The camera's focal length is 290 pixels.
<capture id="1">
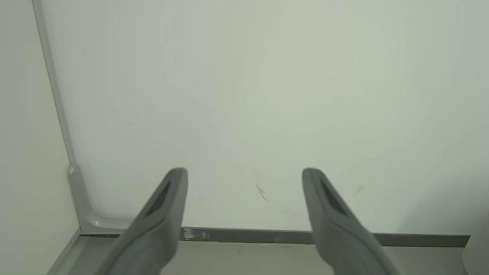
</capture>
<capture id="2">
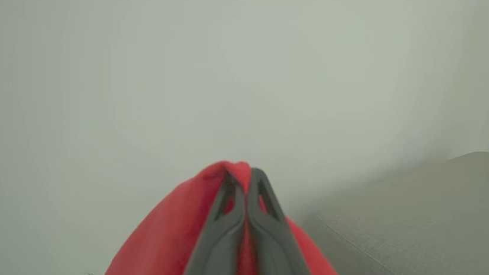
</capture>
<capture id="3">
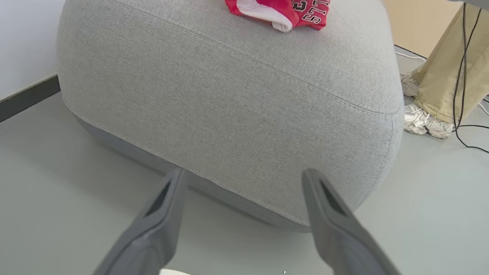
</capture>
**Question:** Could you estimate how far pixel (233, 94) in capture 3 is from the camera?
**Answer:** I'd estimate 39.9 cm.

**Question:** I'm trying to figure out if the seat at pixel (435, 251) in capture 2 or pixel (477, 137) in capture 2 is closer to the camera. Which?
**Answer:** Looks like the seat at pixel (435, 251) in capture 2.

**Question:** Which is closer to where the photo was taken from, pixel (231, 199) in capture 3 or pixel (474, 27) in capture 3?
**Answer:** Closer: pixel (231, 199) in capture 3

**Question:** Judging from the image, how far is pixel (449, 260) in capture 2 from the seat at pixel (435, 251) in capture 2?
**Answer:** That's roughly 2.9 cm.

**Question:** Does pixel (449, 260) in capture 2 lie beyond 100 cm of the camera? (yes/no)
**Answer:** No

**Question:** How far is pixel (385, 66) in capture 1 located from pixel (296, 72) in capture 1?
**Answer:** Straight line: 20.2 cm.

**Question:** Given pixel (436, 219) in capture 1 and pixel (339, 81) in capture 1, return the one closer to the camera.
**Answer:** Pixel (339, 81) in capture 1 is closer to the camera.

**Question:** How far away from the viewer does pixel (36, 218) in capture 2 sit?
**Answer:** About 58.8 cm.

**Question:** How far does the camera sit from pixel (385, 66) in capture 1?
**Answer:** That's 64.6 cm.

